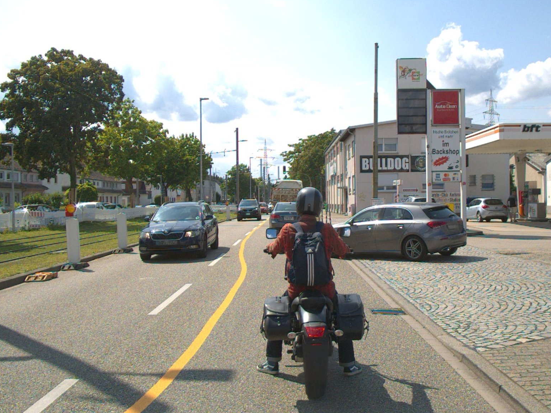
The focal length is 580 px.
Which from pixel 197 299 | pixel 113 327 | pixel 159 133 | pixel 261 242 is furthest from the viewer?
pixel 159 133

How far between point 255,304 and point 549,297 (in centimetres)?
442

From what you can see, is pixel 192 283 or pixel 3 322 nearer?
pixel 3 322

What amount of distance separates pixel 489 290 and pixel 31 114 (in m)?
37.0

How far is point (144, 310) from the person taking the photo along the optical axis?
27.5ft

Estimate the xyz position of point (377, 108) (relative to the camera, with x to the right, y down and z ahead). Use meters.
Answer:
(6.57, -5.97, 36.62)

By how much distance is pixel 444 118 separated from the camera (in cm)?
2525

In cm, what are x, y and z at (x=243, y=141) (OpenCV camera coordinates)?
(-384, -752, 7021)

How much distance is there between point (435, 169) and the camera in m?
25.4

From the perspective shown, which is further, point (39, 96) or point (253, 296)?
point (39, 96)

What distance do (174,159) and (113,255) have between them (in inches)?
2180

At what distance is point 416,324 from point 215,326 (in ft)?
8.46

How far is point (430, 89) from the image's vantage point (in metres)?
25.3

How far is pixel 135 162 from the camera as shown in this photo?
202 feet

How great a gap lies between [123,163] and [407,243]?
4389 cm

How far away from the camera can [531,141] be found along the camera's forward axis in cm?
2996

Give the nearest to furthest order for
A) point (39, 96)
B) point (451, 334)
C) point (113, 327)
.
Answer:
point (451, 334)
point (113, 327)
point (39, 96)

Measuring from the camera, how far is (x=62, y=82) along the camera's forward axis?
39.7 meters

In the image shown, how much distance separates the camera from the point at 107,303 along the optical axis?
29.8 feet

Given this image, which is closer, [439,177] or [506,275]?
[506,275]

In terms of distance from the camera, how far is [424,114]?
82.2 feet

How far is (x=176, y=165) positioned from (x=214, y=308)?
6700 cm

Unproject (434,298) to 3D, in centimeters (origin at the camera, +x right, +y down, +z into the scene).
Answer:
(248, 137, 889)
